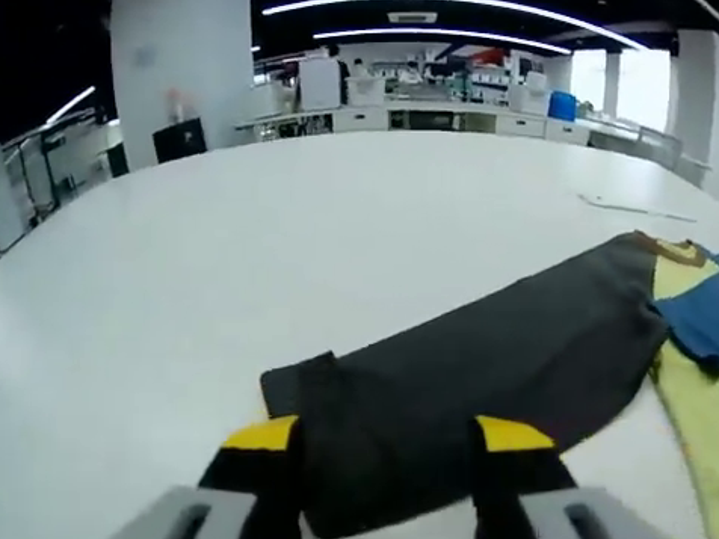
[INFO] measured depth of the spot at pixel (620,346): 0.150 m
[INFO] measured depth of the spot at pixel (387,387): 0.159 m
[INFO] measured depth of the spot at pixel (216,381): 0.182 m
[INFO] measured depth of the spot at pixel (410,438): 0.132 m
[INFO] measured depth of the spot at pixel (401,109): 2.096 m
